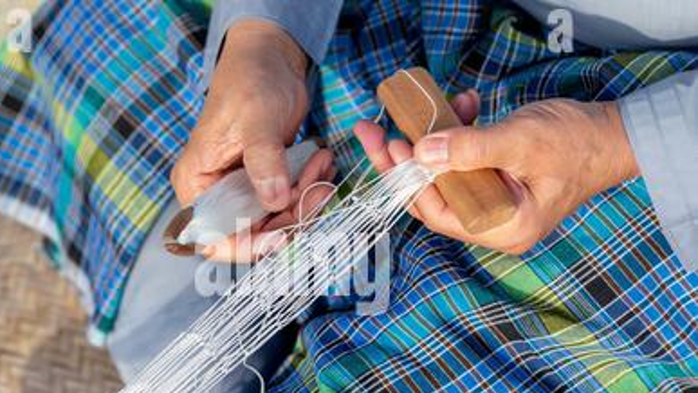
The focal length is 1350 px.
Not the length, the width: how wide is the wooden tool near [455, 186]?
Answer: 1.7 inches.
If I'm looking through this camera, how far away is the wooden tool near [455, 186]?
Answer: 36.2 inches.
